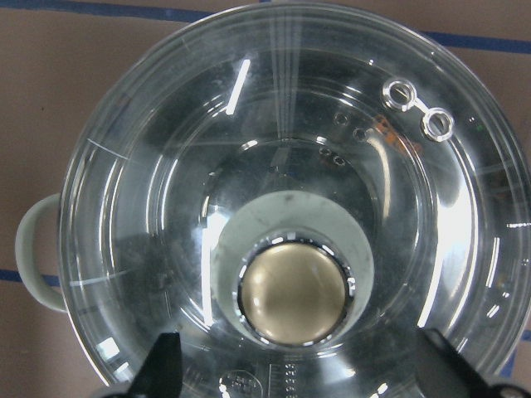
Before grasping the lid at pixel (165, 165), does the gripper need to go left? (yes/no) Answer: yes
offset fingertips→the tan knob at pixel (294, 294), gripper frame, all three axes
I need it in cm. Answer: 0.2 to the left, 2.6 up and 2.1 back
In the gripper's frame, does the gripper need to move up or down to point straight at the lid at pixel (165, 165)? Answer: up
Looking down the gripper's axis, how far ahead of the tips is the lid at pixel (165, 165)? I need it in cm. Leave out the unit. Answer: 10.3
